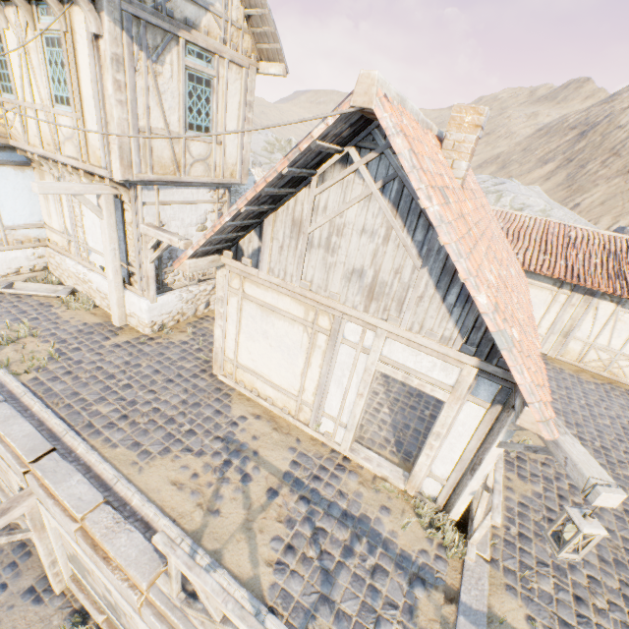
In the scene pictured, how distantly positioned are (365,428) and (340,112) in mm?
6079

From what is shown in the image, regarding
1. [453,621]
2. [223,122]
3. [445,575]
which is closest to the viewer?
[453,621]

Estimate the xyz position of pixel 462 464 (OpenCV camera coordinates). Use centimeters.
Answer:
(241, 244, 512)

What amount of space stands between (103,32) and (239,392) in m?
7.37

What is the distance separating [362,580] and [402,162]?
5552mm

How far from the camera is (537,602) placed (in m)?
4.65

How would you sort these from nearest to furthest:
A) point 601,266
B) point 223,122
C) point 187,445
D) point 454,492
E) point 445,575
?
1. point 445,575
2. point 454,492
3. point 187,445
4. point 223,122
5. point 601,266

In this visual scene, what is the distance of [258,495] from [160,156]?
7457mm

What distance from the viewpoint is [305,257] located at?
17.4 ft

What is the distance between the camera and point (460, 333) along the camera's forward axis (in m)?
4.36

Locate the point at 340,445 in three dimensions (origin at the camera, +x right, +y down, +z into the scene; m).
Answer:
(0.53, 2.66, 6.38)

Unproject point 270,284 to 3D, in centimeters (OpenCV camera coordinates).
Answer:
(-83, -57, 594)

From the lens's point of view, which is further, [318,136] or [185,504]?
[185,504]

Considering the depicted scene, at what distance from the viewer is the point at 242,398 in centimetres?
724

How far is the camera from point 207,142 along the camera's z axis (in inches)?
322

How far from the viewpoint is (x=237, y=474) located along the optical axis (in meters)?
5.59

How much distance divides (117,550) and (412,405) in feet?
21.3

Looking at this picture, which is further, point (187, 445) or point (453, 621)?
point (187, 445)

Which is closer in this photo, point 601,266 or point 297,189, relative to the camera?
point 297,189

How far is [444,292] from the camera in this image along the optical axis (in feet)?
14.1

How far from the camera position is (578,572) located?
16.9ft

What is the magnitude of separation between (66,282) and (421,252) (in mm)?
11154

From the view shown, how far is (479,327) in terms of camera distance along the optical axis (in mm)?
4234
